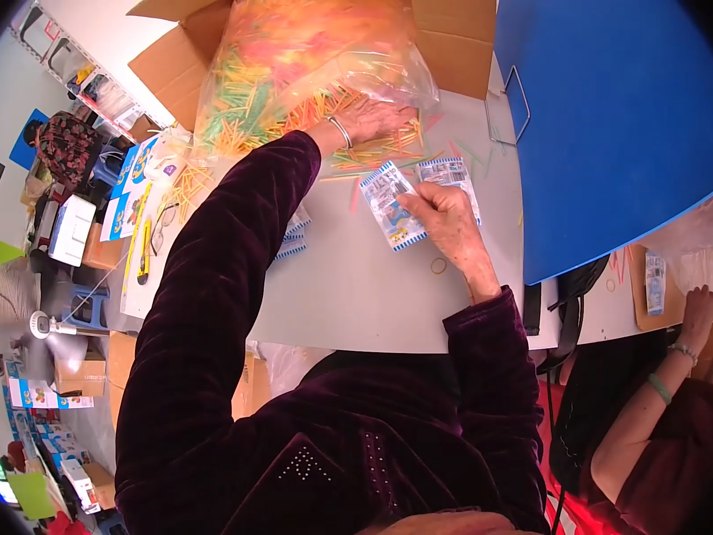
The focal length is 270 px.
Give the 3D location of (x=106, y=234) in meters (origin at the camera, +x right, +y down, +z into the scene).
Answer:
(-1.101, -0.144, 0.820)

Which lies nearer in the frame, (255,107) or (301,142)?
(301,142)

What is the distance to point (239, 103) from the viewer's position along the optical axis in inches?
14.94

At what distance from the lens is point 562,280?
29.1 centimetres

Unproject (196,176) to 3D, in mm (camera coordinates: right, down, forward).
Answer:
(-333, -190, 479)

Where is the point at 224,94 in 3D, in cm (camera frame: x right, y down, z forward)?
(-23.5, -31.1, 37.7)

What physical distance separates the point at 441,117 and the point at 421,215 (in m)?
0.245

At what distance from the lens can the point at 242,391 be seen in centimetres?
54.5

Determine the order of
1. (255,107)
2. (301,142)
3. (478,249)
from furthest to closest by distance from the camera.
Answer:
(255,107), (301,142), (478,249)

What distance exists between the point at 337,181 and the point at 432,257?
18.7 cm

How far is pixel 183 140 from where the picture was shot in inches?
18.55

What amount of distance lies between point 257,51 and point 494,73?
480 millimetres

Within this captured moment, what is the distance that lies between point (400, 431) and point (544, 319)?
0.240 meters

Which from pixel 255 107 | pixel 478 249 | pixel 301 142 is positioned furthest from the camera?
pixel 255 107

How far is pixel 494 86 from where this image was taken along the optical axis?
402 mm

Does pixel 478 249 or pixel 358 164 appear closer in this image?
pixel 478 249

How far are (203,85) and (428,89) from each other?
412 millimetres

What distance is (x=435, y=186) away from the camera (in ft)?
0.936

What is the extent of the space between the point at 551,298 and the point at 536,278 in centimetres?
6.1

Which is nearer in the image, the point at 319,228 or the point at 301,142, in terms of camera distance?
the point at 301,142

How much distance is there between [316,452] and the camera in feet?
0.497

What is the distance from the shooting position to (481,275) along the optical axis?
26.2 cm

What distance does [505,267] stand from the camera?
339 millimetres
